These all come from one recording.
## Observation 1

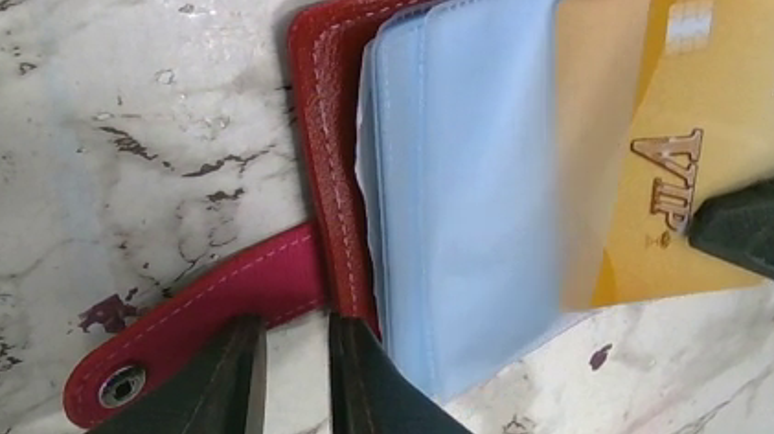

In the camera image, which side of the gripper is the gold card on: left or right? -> right
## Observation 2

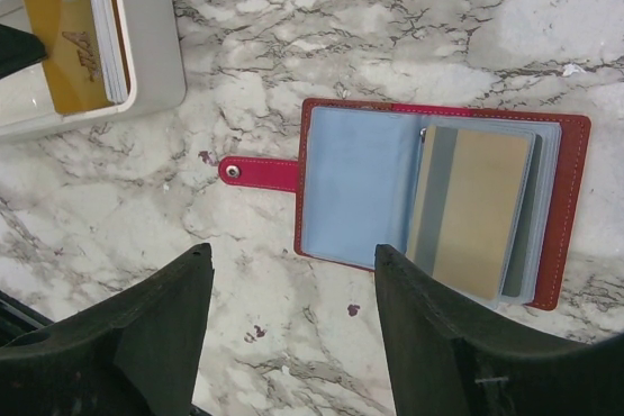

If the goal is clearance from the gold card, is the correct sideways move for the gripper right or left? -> right
